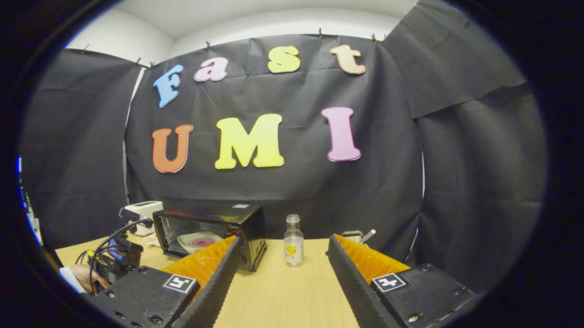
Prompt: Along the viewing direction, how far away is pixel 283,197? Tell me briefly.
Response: That's 81.3cm.

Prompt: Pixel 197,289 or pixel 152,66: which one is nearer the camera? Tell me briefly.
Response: The nearer one is pixel 197,289.

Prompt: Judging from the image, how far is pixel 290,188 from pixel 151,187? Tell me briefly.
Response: About 82.1cm apart.

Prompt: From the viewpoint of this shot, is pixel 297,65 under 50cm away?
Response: No

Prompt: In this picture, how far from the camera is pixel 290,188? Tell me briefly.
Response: Around 81.5cm.

